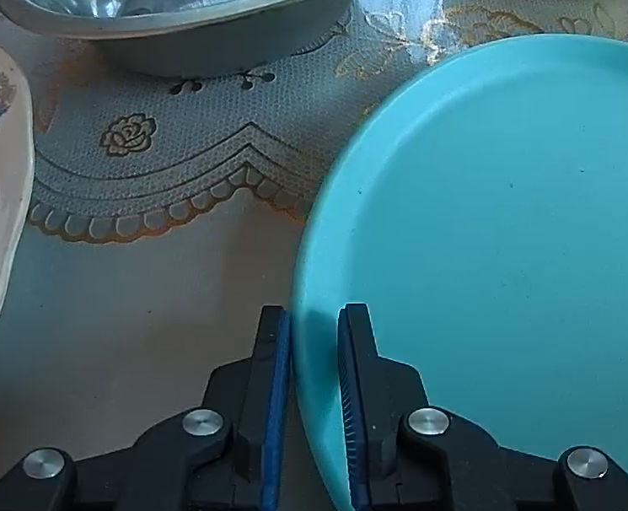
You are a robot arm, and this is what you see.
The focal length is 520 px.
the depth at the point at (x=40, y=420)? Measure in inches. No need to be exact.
about 5 inches
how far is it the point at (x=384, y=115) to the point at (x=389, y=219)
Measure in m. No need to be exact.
about 0.03 metres
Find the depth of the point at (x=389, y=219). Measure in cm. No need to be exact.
about 15 centimetres
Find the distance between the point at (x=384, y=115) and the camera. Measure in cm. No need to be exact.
about 15 centimetres
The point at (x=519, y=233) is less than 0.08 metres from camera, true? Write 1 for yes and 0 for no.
0
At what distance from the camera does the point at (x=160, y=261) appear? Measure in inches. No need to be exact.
about 6 inches
